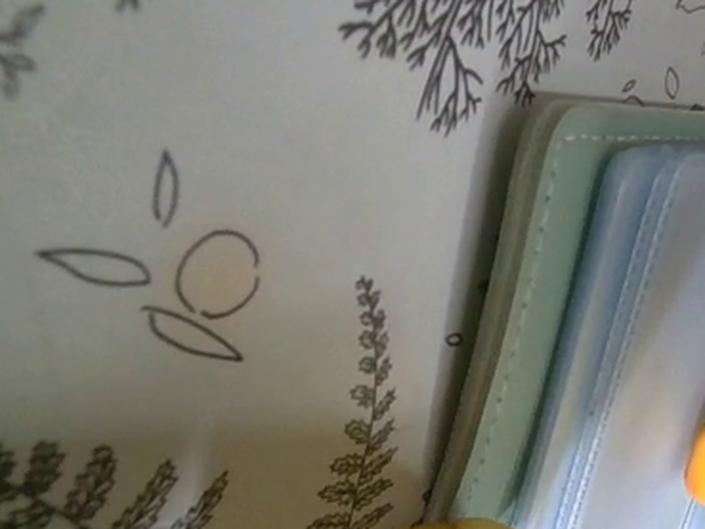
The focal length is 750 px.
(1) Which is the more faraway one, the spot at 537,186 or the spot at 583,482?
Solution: spot at 583,482
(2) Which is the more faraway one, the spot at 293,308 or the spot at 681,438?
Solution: spot at 681,438
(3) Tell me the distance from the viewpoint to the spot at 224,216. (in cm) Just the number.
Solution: 5.7
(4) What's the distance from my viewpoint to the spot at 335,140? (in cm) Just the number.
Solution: 6.2
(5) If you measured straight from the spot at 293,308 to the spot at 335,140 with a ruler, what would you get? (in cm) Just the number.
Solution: 1.5
